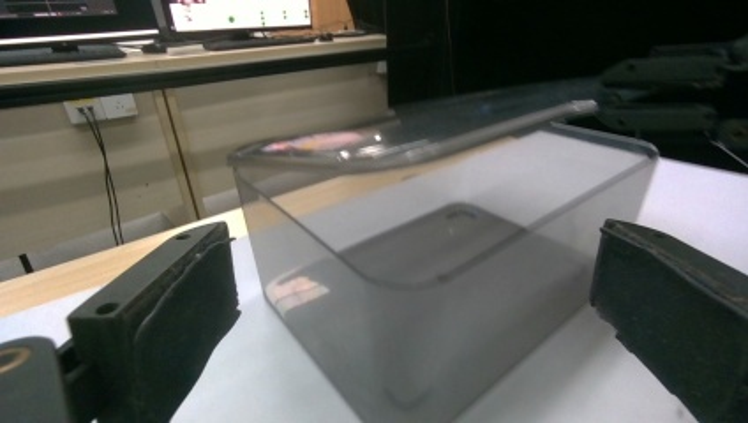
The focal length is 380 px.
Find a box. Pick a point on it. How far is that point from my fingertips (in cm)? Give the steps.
Where the fingertips would meet: pixel (407, 237), depth: about 11.4 cm
Box: pixel (427, 215), depth: about 37.1 cm
Ahead = object depth - fingertip depth = 37.1 - 11.4 = 25.7 cm
Right of the fingertips: about 4.2 cm
Down from the fingertips: about -0.4 cm
Distance = sqrt(ahead^2 + right^2 + down^2) = sqrt(25.7^2 + 4.2^2 + (-0.4)^2) = 26.0 cm
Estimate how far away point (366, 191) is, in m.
0.319
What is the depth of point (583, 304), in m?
0.250
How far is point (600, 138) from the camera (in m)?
0.264
